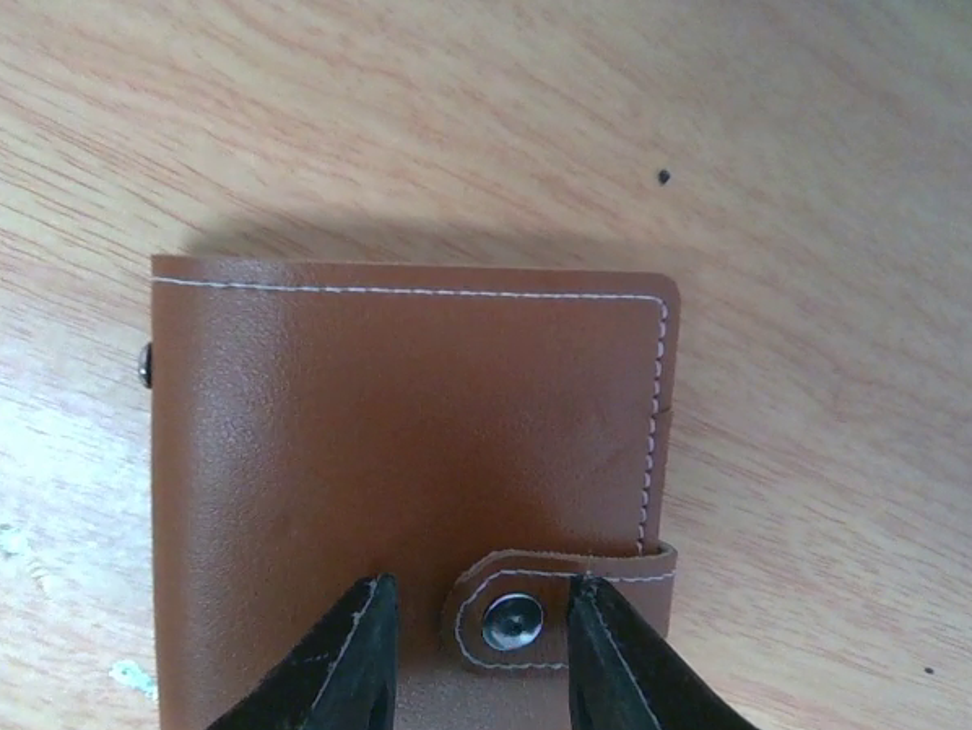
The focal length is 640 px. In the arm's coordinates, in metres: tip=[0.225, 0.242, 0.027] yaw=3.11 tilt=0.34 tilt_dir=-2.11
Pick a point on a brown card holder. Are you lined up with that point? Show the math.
Brown card holder: pixel (402, 423)
Going straight down, the gripper lands at: (482, 612)
Offset right in the picture ≈ -0.011 m
Offset up in the picture ≈ 0.029 m
Picture right, in the arm's axes = (cos(yaw), sin(yaw)) = (cos(3.11), sin(3.11)) = (-1.000, 0.032)
Picture up, in the arm's axes = (-sin(yaw), cos(yaw)) = (-0.032, -1.000)
Move = offset right × picture right + offset up × picture up = -0.011 × (-1.000, 0.032) + 0.029 × (-0.032, -1.000) = (0.010, -0.029) m
New position = tip + move = (0.225, 0.242) + (0.010, -0.029) = (0.235, 0.213) m
Length of the move = √(0.010² + (-0.029)²) = 0.031 m
Lined up (within 0.02 m)? 0.031 ≥ 0.02, so no
